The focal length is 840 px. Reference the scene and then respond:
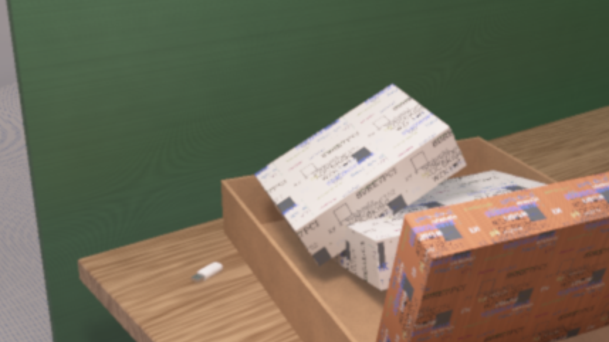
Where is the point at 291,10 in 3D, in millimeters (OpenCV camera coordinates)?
(-20, -244, 1283)

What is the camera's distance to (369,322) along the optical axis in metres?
0.931

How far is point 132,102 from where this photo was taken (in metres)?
1.190

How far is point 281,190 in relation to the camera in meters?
1.029

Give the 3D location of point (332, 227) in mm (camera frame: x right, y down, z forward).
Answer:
(33, 65, 973)

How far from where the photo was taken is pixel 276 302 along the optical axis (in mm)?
978

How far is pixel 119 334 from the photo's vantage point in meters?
1.295

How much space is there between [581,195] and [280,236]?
18.15 inches

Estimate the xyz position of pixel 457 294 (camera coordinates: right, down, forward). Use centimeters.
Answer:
(13.7, 11.1, 75.1)

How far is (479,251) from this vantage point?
722 mm

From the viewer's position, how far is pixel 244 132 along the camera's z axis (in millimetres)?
1305

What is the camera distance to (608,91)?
1.793m

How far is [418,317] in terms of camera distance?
2.461 ft
